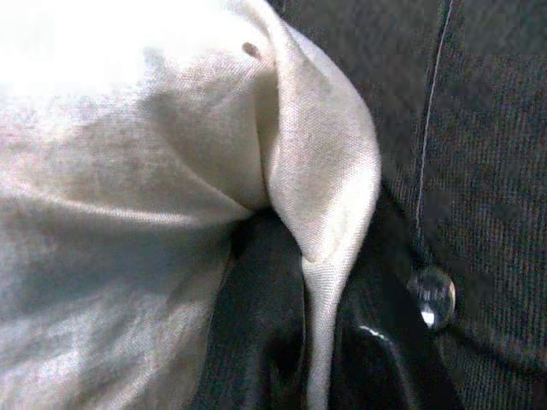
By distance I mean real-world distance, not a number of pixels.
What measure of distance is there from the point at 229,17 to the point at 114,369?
70 millimetres

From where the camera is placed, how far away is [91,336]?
62 mm

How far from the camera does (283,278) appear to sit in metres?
0.064

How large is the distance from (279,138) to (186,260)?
31 mm

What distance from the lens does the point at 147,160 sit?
2.39 inches

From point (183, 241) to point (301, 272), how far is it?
24 mm

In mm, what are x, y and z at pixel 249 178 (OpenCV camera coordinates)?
(-5, -5, 73)

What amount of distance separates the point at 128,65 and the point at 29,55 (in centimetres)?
1.8

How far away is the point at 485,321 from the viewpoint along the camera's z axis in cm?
7.5

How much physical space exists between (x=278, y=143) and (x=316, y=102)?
0.42 inches

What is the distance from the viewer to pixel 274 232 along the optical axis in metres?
0.072

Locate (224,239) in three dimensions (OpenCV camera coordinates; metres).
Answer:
(-0.011, 0.008, 0.074)

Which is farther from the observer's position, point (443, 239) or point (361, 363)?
point (443, 239)

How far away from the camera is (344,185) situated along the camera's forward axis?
6.8 centimetres

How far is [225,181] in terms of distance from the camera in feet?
0.235

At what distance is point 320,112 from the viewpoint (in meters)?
0.066

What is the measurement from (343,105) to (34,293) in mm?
64

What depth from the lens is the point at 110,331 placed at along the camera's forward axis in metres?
0.063

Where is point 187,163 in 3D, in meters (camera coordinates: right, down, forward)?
(-0.016, -0.007, 0.066)
